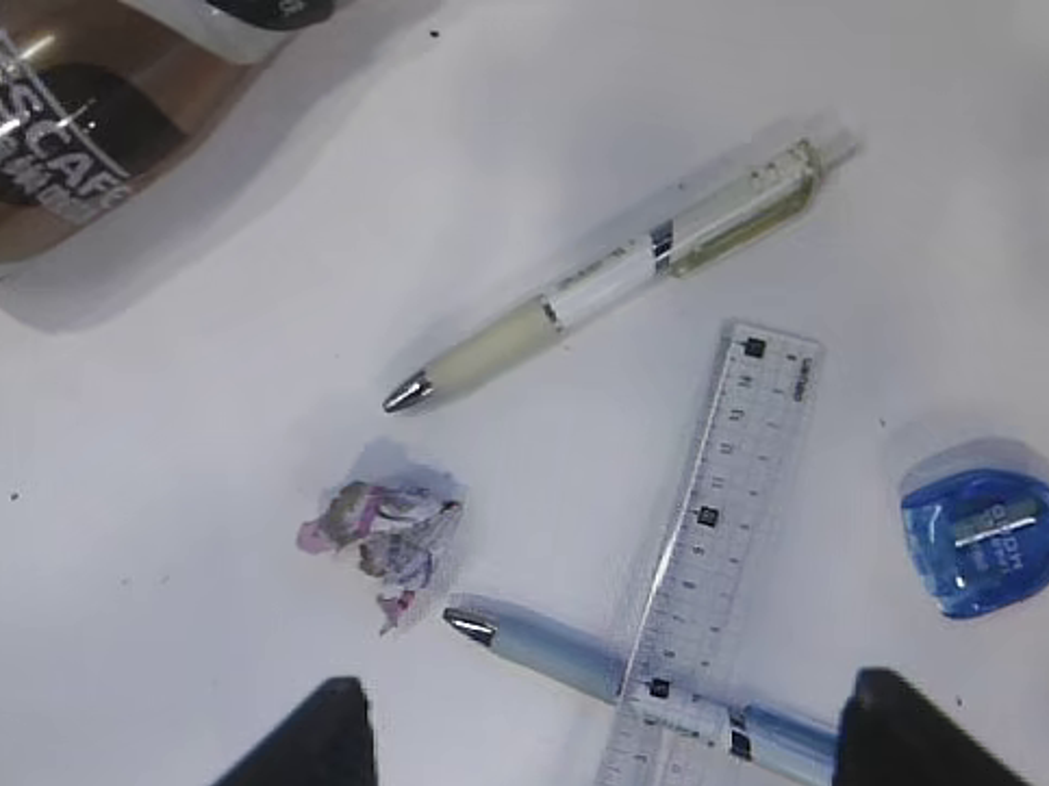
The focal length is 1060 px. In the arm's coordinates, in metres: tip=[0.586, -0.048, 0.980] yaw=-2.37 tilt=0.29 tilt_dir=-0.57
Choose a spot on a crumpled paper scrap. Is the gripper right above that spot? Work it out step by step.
Crumpled paper scrap: at (381, 528)
Going straight down, the gripper lands at: (629, 473)
Offset right in the picture: about -0.066 m
Offset up in the picture: about -0.012 m
Picture right, in the arm's axes = (cos(yaw), sin(yaw)) = (cos(-2.37), sin(-2.37)) = (-0.717, -0.697)
Picture up, in the arm's axes = (-sin(yaw), cos(yaw)) = (0.697, -0.717)
Move = offset right * picture right + offset up * picture up = -0.066 * (-0.717, -0.697) + (-0.012) * (0.697, -0.717) = (0.039, 0.055) m
New position = tip + move = (0.586, -0.048) + (0.039, 0.055) = (0.625, 0.007) m
Distance to move = sqrt(0.039^2 + 0.055^2) = 0.067 m
Lined up (within 0.02 m)? 0.067 >= 0.02, so no
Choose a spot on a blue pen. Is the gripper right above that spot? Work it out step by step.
Blue pen: at (541, 643)
Going straight down, the gripper lands at: (629, 473)
Offset right in the picture: about -0.025 m
Offset up in the picture: about -0.047 m
Picture right, in the arm's axes = (cos(yaw), sin(yaw)) = (cos(-2.37), sin(-2.37)) = (-0.717, -0.697)
Picture up, in the arm's axes = (-sin(yaw), cos(yaw)) = (0.697, -0.717)
Move = offset right * picture right + offset up * picture up = -0.025 * (-0.717, -0.697) + (-0.047) * (0.697, -0.717) = (-0.015, 0.051) m
New position = tip + move = (0.586, -0.048) + (-0.015, 0.051) = (0.571, 0.003) m
Distance to move = sqrt((-0.015)^2 + 0.051^2) = 0.053 m
Lined up (within 0.02 m)? 0.053 >= 0.02, so no
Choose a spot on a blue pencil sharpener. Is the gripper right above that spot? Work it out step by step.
Blue pencil sharpener: at (984, 533)
Going straight down, the gripper lands at: (629, 473)
Offset right in the picture: about 0.096 m
Offset up in the picture: about -0.014 m
Picture right, in the arm's axes = (cos(yaw), sin(yaw)) = (cos(-2.37), sin(-2.37)) = (-0.717, -0.697)
Picture up, in the arm's axes = (-sin(yaw), cos(yaw)) = (0.697, -0.717)
Move = offset right * picture right + offset up * picture up = 0.096 * (-0.717, -0.697) + (-0.014) * (0.697, -0.717) = (-0.079, -0.057) m
New position = tip + move = (0.586, -0.048) + (-0.079, -0.057) = (0.507, -0.105) m
Distance to move = sqrt((-0.079)^2 + (-0.057)^2) = 0.097 m
Lined up (within 0.02 m)? 0.097 >= 0.02, so no
